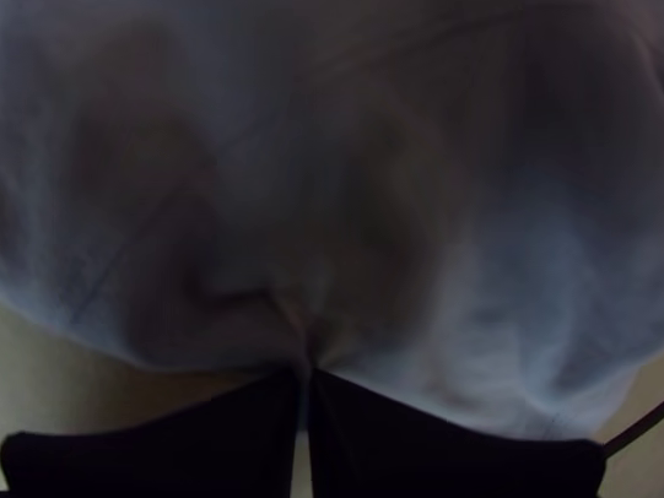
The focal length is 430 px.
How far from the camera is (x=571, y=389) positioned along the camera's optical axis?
0.125 meters

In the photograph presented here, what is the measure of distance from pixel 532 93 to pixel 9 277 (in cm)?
14.2

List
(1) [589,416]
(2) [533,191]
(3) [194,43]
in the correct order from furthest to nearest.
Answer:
(1) [589,416] → (2) [533,191] → (3) [194,43]

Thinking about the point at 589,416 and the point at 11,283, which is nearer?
the point at 11,283

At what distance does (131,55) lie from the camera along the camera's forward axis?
7.7 cm

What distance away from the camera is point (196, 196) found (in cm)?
9.1

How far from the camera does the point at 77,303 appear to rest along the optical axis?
9.6cm

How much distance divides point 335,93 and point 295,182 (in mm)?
21

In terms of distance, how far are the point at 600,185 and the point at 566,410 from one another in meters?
0.086

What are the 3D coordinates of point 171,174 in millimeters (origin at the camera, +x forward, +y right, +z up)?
(88, -35, 17)

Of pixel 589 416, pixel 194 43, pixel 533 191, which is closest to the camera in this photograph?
pixel 194 43

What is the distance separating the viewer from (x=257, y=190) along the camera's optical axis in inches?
3.65

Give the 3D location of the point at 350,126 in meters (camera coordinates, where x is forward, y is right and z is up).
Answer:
(0.089, 0.004, 0.026)

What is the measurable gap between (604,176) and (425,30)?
60 millimetres

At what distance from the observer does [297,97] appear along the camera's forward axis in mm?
85

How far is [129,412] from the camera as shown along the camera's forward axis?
11.5cm

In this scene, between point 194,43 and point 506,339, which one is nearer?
point 194,43

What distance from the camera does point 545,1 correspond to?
3.05 inches

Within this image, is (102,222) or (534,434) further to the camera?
(534,434)

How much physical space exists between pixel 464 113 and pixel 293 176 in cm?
4.1

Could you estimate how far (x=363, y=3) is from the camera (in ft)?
0.254

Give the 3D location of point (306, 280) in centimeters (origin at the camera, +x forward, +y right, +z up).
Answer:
(10.2, -0.6, -0.8)
